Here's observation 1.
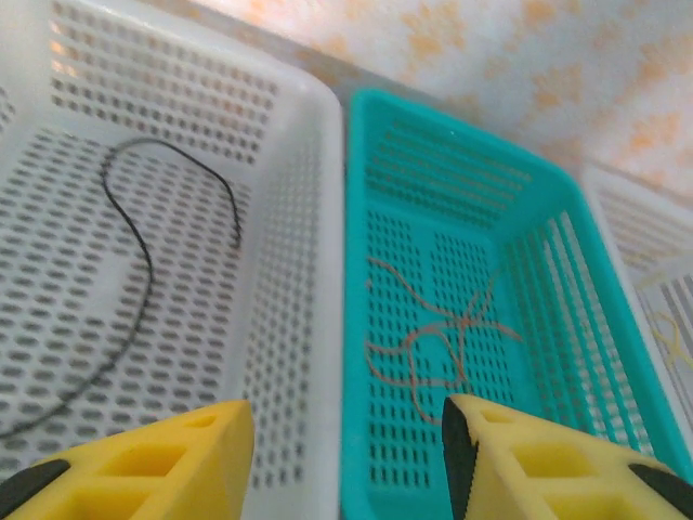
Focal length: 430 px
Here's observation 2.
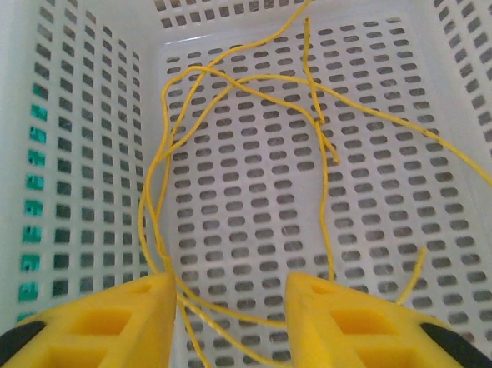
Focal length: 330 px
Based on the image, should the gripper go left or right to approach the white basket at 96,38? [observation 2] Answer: left
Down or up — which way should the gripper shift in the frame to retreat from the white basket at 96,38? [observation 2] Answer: down
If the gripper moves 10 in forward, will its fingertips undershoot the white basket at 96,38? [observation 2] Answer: no
